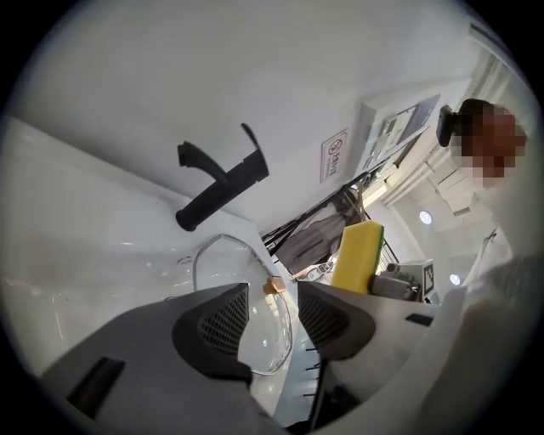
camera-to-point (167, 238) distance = 16.5 centimeters
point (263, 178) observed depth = 19.1 centimeters
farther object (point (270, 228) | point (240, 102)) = point (270, 228)
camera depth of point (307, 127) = 27.3 centimeters
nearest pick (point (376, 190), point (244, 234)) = point (244, 234)
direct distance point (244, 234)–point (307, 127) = 36.1 centimeters
